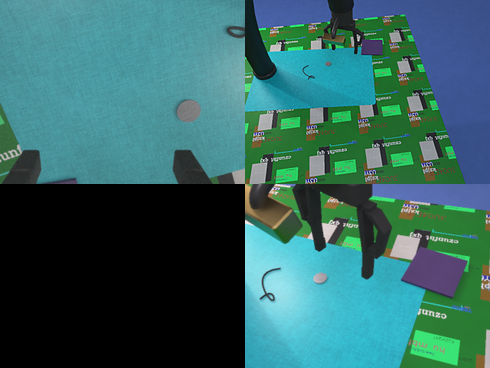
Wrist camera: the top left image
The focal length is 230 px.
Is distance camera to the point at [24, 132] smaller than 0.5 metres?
Yes.
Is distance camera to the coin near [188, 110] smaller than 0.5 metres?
Yes.
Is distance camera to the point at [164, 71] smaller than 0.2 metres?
No.
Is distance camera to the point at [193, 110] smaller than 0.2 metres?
No.
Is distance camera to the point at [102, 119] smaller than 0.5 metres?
Yes.
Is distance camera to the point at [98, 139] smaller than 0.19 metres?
No.
